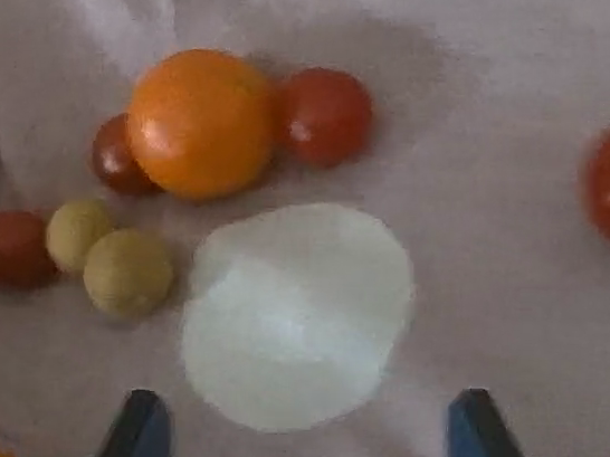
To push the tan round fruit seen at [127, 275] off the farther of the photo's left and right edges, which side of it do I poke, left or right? left
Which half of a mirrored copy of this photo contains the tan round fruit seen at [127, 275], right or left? right
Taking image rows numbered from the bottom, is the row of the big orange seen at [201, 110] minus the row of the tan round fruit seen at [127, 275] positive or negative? positive
